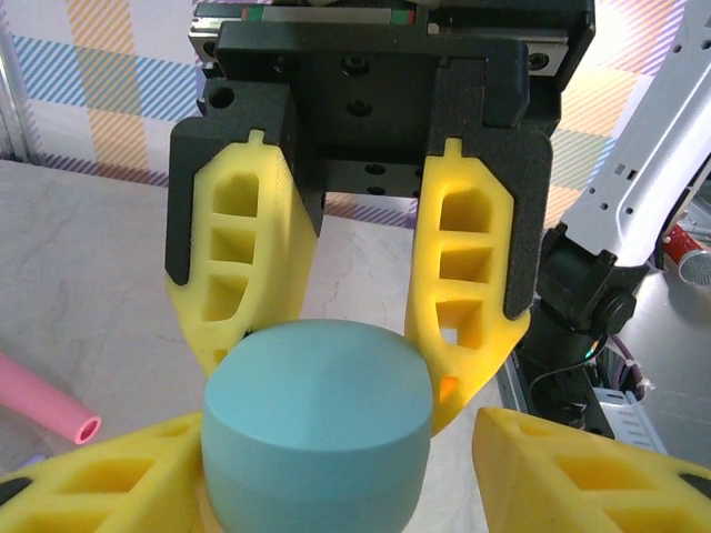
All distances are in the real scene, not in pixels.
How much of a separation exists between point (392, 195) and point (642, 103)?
28.1 centimetres

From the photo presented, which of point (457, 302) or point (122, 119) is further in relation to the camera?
point (122, 119)

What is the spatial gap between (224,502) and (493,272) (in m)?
0.065

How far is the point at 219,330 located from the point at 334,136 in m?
0.066

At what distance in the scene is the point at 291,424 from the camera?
62 mm

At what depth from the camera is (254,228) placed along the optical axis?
0.318ft

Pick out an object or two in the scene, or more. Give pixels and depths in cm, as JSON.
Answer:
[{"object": "pink stick", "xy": [43, 396], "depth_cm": 31.6}, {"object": "case", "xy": [317, 411], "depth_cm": 6.6}]

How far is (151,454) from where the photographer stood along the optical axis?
6.9cm

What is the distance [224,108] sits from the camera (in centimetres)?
9.9

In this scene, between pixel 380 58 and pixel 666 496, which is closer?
pixel 666 496

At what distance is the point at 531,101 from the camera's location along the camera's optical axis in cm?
11.6

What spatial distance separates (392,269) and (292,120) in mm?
465

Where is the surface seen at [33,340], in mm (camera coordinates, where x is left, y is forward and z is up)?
(283, 387, -65)

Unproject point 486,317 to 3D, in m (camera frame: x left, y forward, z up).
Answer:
(-0.029, 0.091, -0.010)

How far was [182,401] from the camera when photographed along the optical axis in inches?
14.16

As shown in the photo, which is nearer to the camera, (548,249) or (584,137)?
(548,249)

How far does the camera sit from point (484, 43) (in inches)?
3.63

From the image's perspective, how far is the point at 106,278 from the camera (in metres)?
0.470
